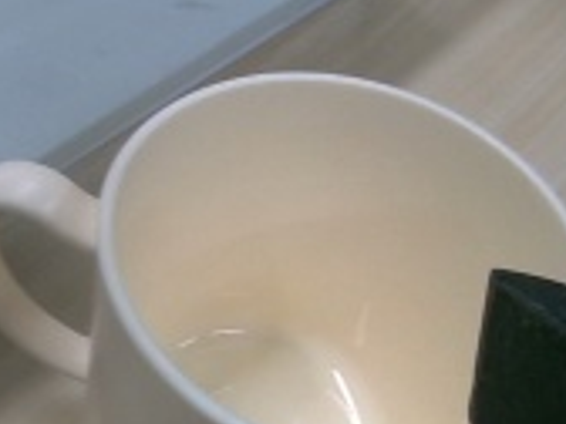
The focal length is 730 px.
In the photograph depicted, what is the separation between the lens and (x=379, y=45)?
0.319 m

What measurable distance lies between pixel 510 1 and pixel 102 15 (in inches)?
7.58

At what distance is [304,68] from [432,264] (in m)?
0.141

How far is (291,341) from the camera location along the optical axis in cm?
20.8

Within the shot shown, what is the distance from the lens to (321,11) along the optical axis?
0.327m

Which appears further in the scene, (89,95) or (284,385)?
(89,95)

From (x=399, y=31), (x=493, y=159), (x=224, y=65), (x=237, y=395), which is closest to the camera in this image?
(x=493, y=159)

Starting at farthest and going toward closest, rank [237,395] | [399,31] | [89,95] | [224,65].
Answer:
[399,31], [224,65], [89,95], [237,395]

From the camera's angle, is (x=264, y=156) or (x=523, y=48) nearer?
(x=264, y=156)

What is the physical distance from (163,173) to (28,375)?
0.246 ft

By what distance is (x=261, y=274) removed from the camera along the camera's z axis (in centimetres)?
19.5

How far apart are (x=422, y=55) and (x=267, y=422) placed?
0.609 ft

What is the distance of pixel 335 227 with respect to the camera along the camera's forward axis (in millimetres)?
186

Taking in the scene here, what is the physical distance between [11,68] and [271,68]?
102 millimetres

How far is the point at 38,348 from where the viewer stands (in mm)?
172

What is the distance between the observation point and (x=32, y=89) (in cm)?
23.6

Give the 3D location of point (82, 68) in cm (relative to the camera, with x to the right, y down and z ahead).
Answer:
(-6.9, -4.9, 24.8)

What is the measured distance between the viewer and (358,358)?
201mm

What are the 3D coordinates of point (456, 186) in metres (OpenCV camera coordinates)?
(0.036, -0.005, 0.170)

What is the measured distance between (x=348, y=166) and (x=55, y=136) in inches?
3.94

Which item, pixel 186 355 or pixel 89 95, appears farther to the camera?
pixel 89 95

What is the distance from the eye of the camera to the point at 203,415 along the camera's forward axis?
0.103m

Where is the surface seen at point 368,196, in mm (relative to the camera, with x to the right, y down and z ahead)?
(19, -3, 179)
